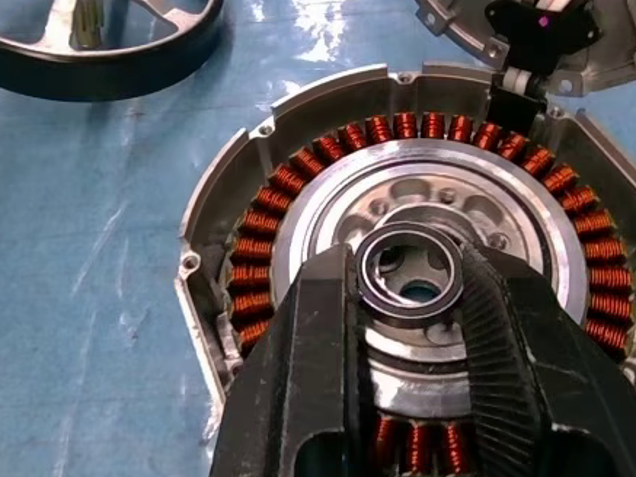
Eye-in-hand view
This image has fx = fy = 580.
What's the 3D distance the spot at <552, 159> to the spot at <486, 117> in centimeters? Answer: 1.9 centimetres
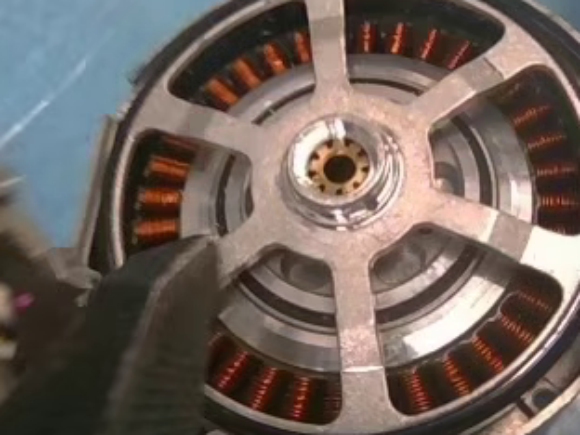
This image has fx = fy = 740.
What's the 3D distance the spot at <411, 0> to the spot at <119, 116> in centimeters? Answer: 5.3 centimetres
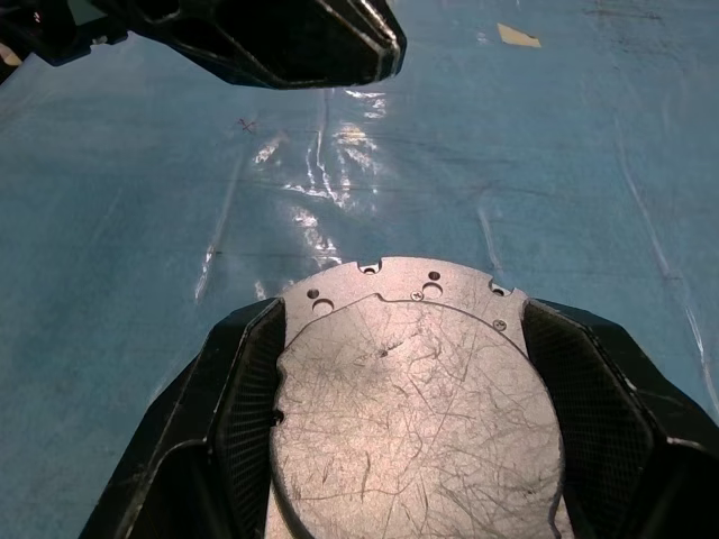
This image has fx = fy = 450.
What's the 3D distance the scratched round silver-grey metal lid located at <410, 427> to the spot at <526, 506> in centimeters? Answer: 2.2 centimetres
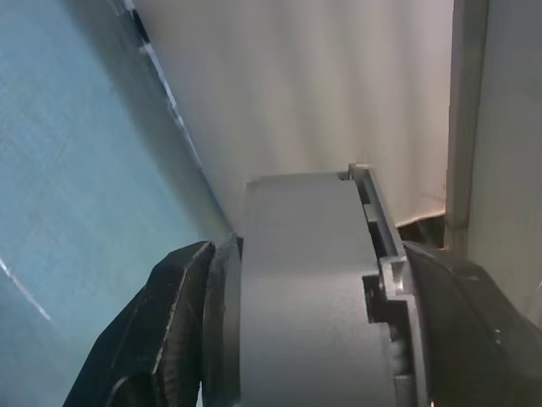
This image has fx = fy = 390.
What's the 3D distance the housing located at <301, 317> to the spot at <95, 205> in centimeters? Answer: 23.8 centimetres
